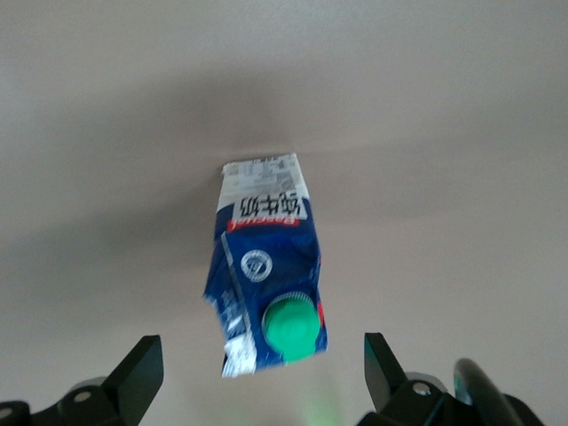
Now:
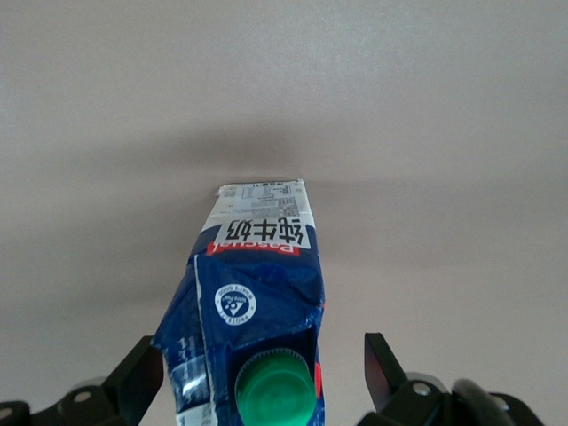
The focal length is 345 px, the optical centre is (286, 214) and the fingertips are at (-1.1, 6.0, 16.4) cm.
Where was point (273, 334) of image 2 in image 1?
[286, 284]
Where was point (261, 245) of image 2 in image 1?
[268, 220]
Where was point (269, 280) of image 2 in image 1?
[278, 247]
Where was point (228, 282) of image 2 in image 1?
[250, 250]
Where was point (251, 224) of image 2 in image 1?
[258, 201]
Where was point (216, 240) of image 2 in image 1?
[233, 219]
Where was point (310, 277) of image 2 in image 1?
[309, 240]
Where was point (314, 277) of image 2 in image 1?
[312, 240]
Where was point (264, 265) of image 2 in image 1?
[274, 236]
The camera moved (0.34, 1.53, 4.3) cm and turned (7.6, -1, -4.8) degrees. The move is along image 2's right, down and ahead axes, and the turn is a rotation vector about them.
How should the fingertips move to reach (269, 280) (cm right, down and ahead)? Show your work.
Same point in image 1: (278, 247)
Lens distortion: small
Corrected for the turn = (278, 247) rotated by (-7.6, 1, 4.8) degrees = (279, 293)
Parallax in y = 293 − 280 = 13 px
Pixels from centre = 293 − 214 = 79 px
Depth = (focal length × move down − pixels from centre × move ahead) ÷ parallax = (345 × 1.53 − 79 × 4.3) ÷ 13 = (527.85 − 339.7) ÷ 13 = 188.15 ÷ 13 = 14.5 cm
Right of the camera = (x − centre x) × depth ÷ focal length = (269 − 286) × 14.5 ÷ 345 = -0.7 cm
Down from the camera = (y − centre y) × depth ÷ focal length = (280 − 214) × 14.5 ÷ 345 = 2.8 cm
Offset = (right, down, depth) − fingertips = (-0.7, 2.8, 14.5) − (-1.1, 6.0, 16.4) = (0.4, -3.2, -1.9) cm
Between the fingers? no
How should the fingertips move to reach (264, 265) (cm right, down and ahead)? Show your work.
Same point in image 1: (274, 236)
Lens distortion: small, but the parallax is too slight for a reliable depth
Depth ≈ 15.3 cm
Right of the camera = (x − centre x) × depth ÷ focal length = (264 − 286) × 15.3 ÷ 345 = -1.0 cm
Down from the camera = (y − centre y) × depth ÷ focal length = (265 − 214) × 15.3 ÷ 345 = 2.3 cm
Offset = (right, down, depth) − fingertips = (-1.0, 2.3, 15.3) − (-1.1, 6.0, 16.4) = (0.1, -3.7, -1.1) cm
Between the fingers? no
